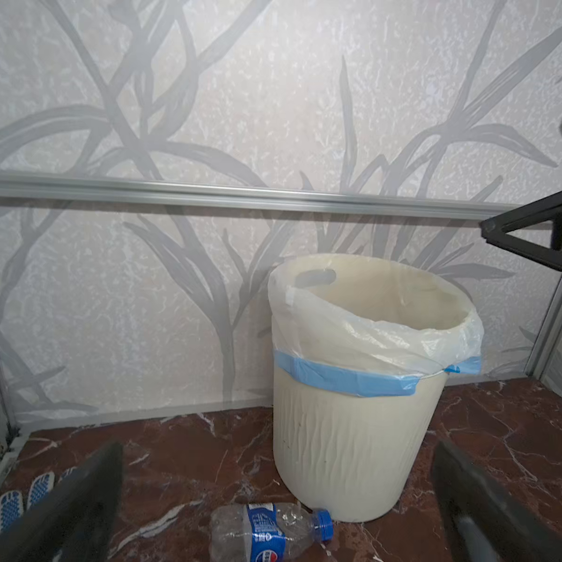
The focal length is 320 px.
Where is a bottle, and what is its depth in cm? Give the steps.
Pixel: (255, 531)
Endpoints: (210, 532), (333, 532)
Span in pixels = 333 - 210 = 123 px
True span ~ 15.7 cm
Distance from the camera = focal length * true span / span in pixels = 320 * 15.7 / 123 = 40.8 cm
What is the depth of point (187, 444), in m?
0.539
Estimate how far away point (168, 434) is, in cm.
55.4
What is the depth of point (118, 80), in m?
0.437
